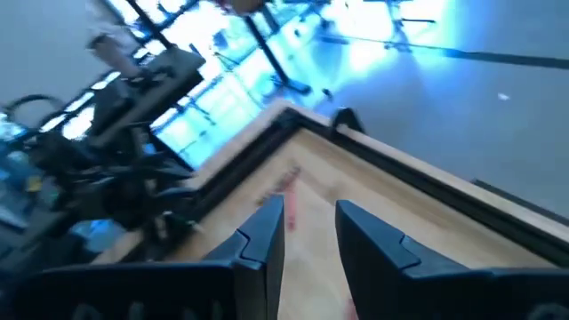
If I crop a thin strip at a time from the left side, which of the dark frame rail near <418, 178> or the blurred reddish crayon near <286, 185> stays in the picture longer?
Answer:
The dark frame rail.
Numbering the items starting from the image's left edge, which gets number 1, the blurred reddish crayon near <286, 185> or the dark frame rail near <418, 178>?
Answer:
The blurred reddish crayon.
